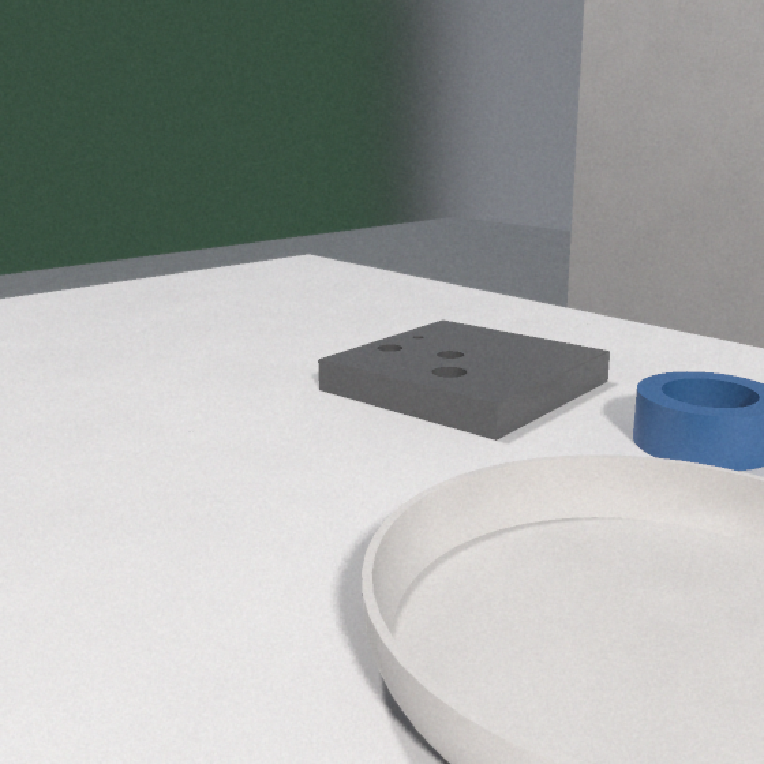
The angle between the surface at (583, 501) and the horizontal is 68°.
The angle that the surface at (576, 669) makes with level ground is 0°.
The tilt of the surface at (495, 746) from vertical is 1°.
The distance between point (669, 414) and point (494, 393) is 6.2cm.
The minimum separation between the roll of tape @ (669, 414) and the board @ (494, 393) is 3.4cm.
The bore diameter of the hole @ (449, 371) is 1.4cm.
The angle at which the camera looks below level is 18°.
